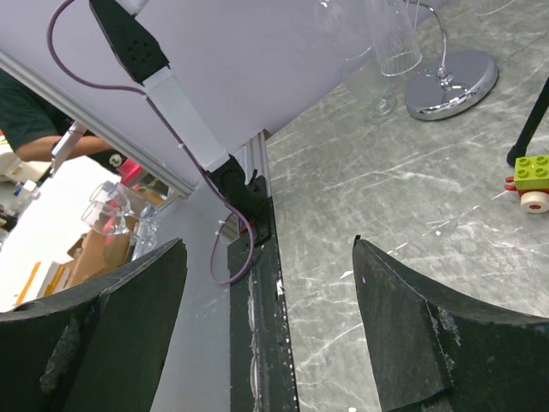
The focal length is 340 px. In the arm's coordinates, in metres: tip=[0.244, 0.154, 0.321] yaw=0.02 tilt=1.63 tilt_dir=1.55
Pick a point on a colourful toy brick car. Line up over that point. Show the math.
Colourful toy brick car: pixel (530, 179)
Where the gripper would land: (465, 402)
Offset right in the image ≈ 0.147 m
Offset up in the image ≈ 0.183 m
Image right, in the arm's axes = (cos(yaw), sin(yaw)) = (cos(0.02), sin(0.02)) = (1.000, 0.020)
Image up, in the arm's axes = (-sin(yaw), cos(yaw)) = (-0.020, 1.000)
Move = offset right · image right + offset up · image up = 0.147 · (1.000, 0.020) + 0.183 · (-0.020, 1.000) = (0.143, 0.186) m
Target = tip + move = (0.244, 0.154) + (0.143, 0.186) = (0.387, 0.340) m
Length of the move = √(0.143² + 0.186²) = 0.235 m
Lined up before the move (within 0.02 m)? 0.235 ≥ 0.02, so no
